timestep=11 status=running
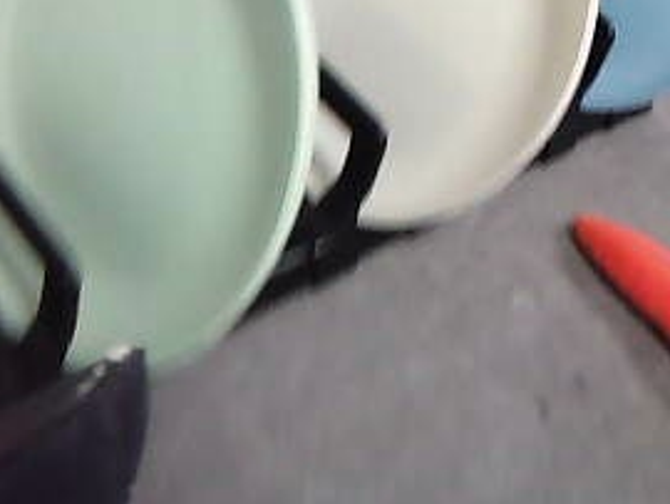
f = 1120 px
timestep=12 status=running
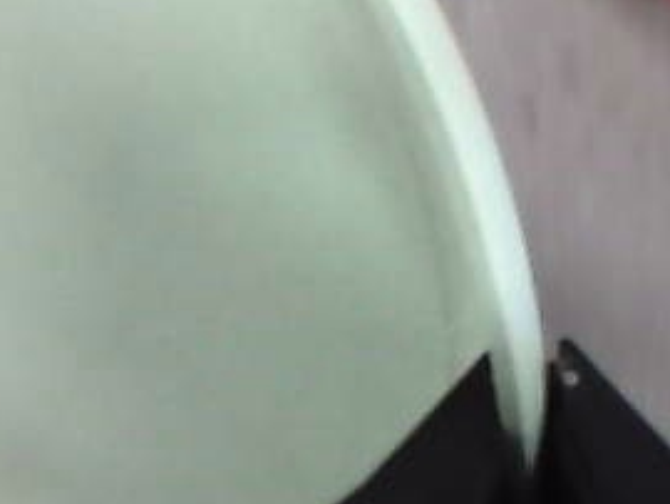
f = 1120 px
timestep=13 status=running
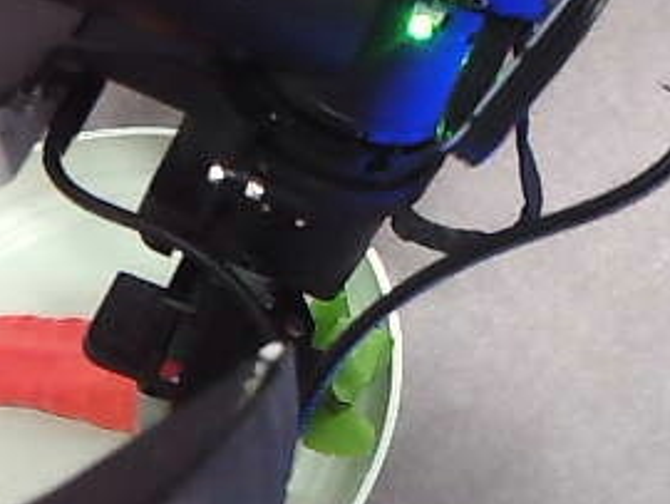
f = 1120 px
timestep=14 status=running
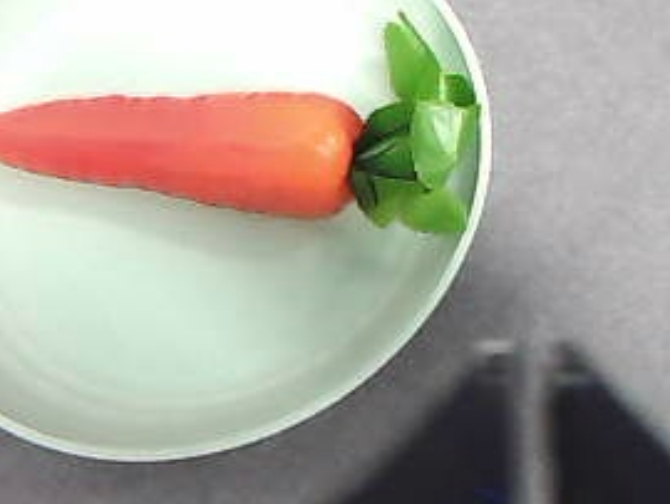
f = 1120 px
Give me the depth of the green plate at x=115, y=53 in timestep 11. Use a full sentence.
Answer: Relative to the camera, the green plate at x=115, y=53 in timestep 11 sits at a depth of 433 mm.
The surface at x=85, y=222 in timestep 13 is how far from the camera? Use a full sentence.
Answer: The surface at x=85, y=222 in timestep 13 has a depth from the camera of 453 mm.
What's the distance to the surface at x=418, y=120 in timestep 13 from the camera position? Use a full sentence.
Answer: The surface at x=418, y=120 in timestep 13 sits 245 mm from the camera.
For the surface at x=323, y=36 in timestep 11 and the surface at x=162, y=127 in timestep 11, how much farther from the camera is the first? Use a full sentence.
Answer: The surface at x=323, y=36 in timestep 11 sits deeper in the scene than the surface at x=162, y=127 in timestep 11, by 86 mm.
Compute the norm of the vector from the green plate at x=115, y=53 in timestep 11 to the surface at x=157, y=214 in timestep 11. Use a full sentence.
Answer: The distance separating the green plate at x=115, y=53 in timestep 11 and the surface at x=157, y=214 in timestep 11 is roughly 63 mm.
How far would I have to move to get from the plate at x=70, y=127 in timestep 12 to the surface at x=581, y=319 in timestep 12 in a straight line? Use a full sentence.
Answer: The distance of the plate at x=70, y=127 in timestep 12 from the surface at x=581, y=319 in timestep 12 is about 226 mm.
